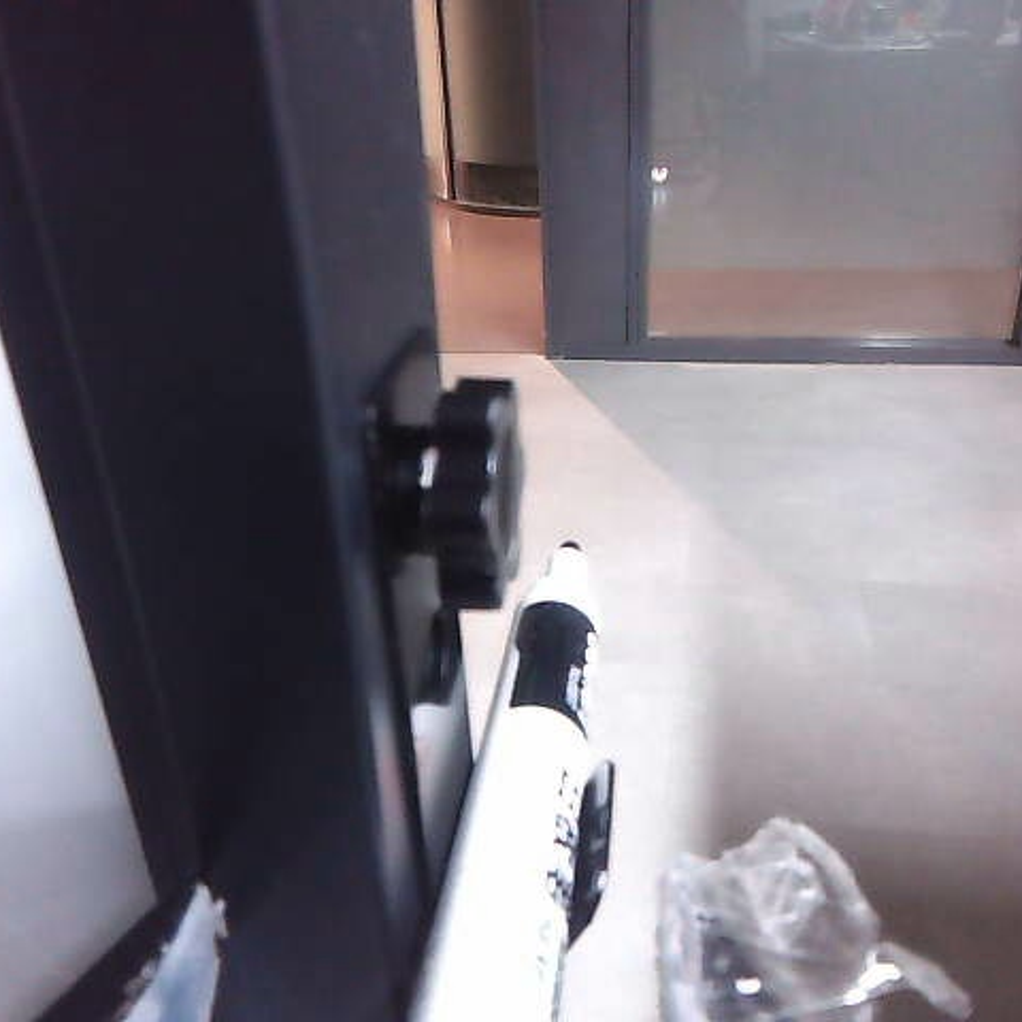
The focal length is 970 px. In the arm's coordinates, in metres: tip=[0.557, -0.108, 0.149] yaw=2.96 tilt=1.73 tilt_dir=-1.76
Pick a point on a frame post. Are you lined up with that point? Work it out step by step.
Frame post: at (222, 429)
Going straight down, the gripper lands at: (441, 884)
Gap right in the picture ≈ -0.014 m
Gap up in the picture ≈ -0.001 m
Picture right, in the arm's axes = (cos(yaw), sin(yaw)) = (cos(2.96), sin(2.96)) = (-0.984, 0.181)
Picture up, in the arm's axes = (-sin(yaw), cos(yaw)) = (-0.181, -0.984)
Move = gap right × picture right + gap up × picture up = -0.014 × (-0.984, 0.181) + (-0.001) × (-0.181, -0.984) = (0.014, -0.002) m
Goal = tip + move = (0.557, -0.108) + (0.014, -0.002) = (0.571, -0.110) m
Distance to move = √(0.014² + (-0.002)²) = 0.014 m
Lined up (within 0.02 m)? 0.014 < 0.02, so yes
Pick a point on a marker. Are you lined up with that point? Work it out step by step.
Marker: at (533, 810)
Going straight down, the gripper lands at: (441, 884)
Gap right in the picture ≈ 0.008 m
Gap up in the picture ≈ 0.017 m
Picture right, in the arm's axes = (cos(yaw), sin(yaw)) = (cos(2.96), sin(2.96)) = (-0.984, 0.181)
Picture up, in the arm's axes = (-sin(yaw), cos(yaw)) = (-0.181, -0.984)
Move = gap right × picture right + gap up × picture up = 0.008 × (-0.984, 0.181) + 0.017 × (-0.181, -0.984) = (-0.011, -0.015) m
Goal = tip + move = (0.557, -0.108) + (-0.011, -0.015) = (0.546, -0.123) m
Distance to move = √((-0.011)² + (-0.015)²) = 0.019 m
Lined up (within 0.02 m)? 0.019 < 0.02, so yes
